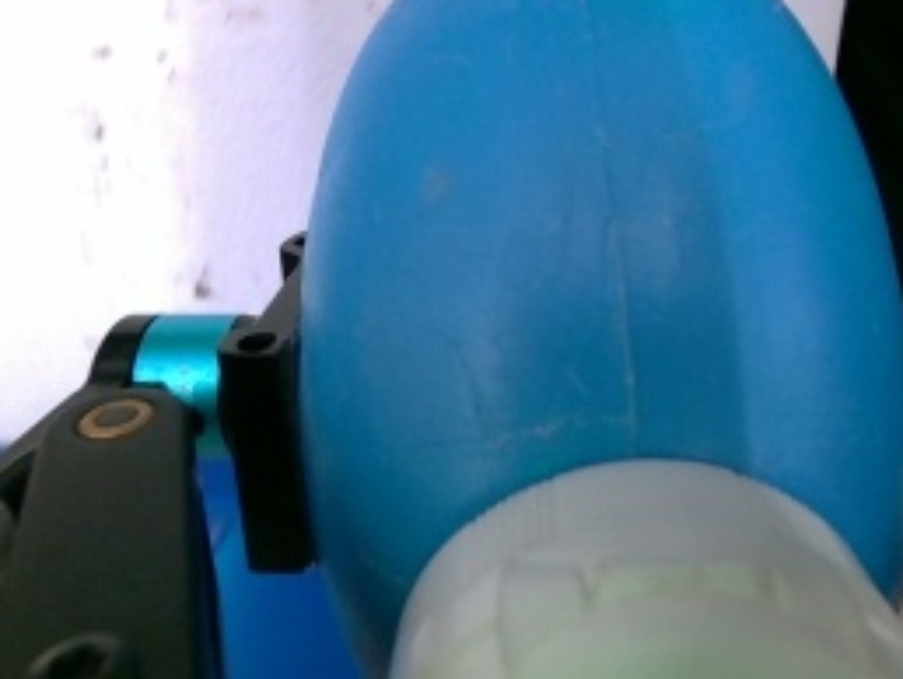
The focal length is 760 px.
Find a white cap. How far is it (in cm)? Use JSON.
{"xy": [649, 568], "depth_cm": 5.3}
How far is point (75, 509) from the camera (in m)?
0.061
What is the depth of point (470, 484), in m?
0.065
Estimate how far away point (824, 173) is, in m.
0.076
